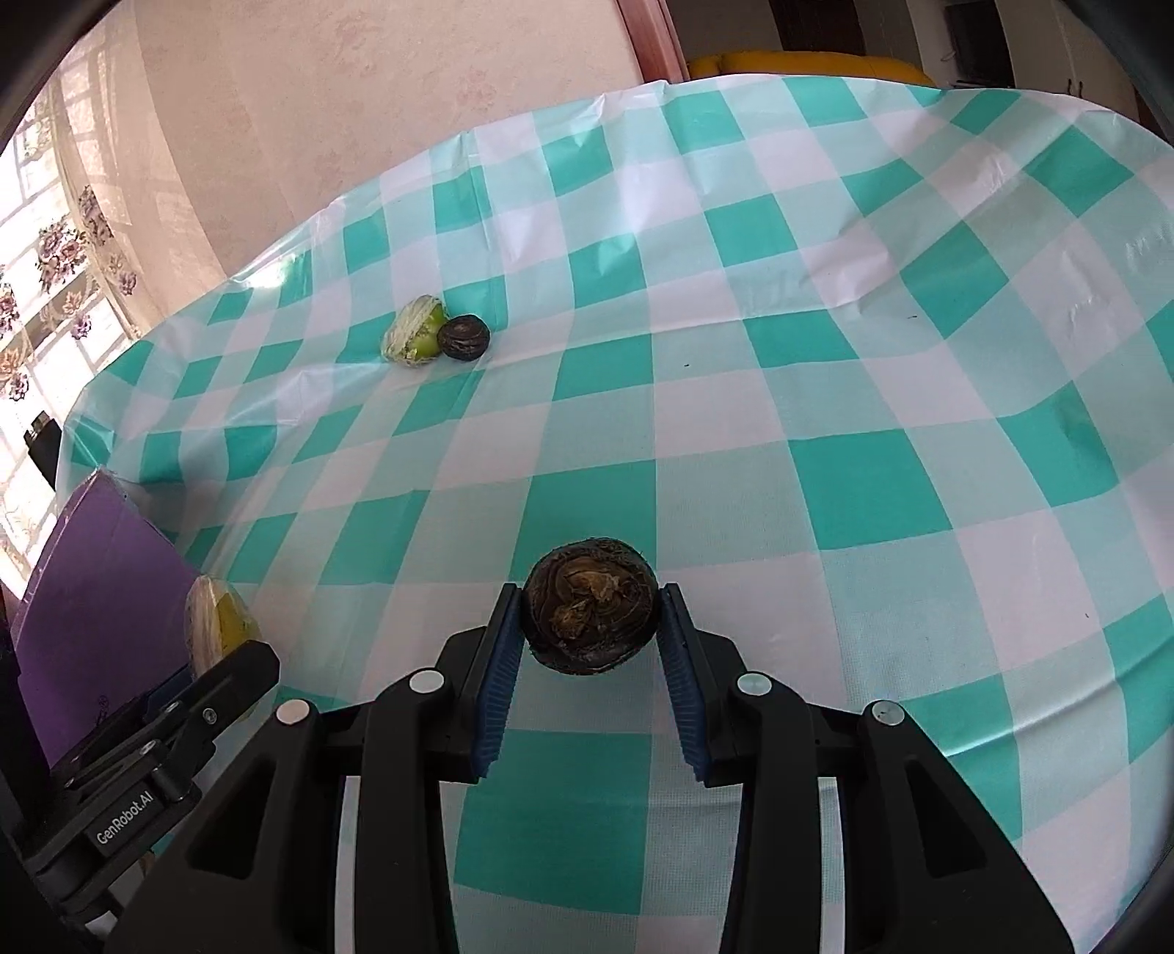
> I need the width of the dark wrinkled round fruit at (593, 597). (in inches) Digits only.
1.4
> Work out how far the dark wrinkled round fruit at (593, 597) is from the camera's viewpoint. (in inches) Digits only.
4.3
